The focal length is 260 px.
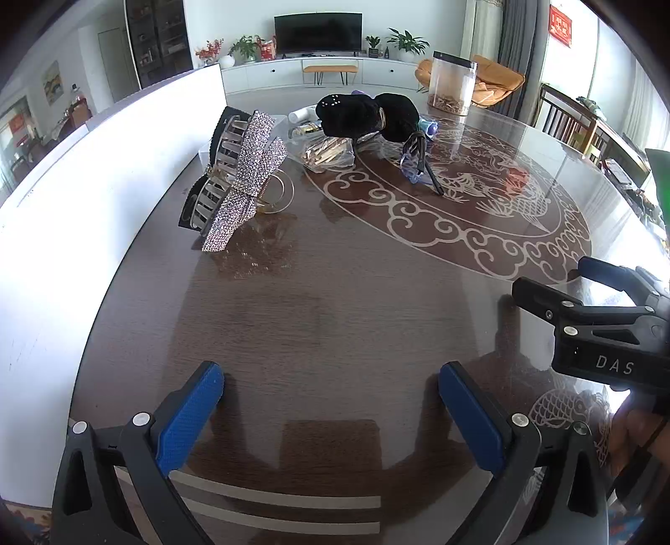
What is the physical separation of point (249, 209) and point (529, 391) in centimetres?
20.1

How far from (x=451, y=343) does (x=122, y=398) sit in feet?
0.623

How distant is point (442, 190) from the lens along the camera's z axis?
0.196 metres

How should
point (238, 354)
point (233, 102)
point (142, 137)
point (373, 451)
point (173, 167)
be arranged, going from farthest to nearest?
point (233, 102) > point (173, 167) > point (142, 137) > point (238, 354) > point (373, 451)

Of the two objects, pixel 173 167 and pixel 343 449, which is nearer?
pixel 343 449

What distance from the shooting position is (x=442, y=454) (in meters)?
0.093

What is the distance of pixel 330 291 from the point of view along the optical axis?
14.3 centimetres

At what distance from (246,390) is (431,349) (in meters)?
0.095

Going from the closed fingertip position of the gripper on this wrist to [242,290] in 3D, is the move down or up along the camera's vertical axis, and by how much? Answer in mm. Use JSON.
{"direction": "up", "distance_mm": 34}

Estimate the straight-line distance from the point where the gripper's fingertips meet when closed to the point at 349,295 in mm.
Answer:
36

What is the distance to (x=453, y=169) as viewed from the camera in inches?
8.80

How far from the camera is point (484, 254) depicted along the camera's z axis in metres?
0.159

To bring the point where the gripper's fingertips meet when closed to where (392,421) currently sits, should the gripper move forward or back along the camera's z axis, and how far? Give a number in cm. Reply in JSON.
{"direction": "back", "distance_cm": 2.6}

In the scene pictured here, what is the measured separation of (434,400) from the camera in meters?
0.108

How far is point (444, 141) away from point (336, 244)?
0.793ft

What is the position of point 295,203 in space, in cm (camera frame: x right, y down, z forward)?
(-2.5, -6.5, 18.6)

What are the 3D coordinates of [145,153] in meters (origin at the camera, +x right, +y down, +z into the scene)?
(-0.160, -0.119, 0.158)

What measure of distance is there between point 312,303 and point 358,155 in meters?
0.172

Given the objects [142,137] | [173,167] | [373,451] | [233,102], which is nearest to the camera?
[373,451]

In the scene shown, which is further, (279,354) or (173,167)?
(173,167)

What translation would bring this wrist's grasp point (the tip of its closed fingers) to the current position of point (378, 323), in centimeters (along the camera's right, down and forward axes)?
(2.6, -1.7, 0.1)

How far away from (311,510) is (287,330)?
90 millimetres

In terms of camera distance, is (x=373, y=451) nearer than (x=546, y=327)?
Yes

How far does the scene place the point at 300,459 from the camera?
0.312 feet

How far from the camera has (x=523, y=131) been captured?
1.236ft

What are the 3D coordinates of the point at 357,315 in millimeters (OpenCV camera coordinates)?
(15, 14, 135)

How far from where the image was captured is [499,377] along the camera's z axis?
11.1cm
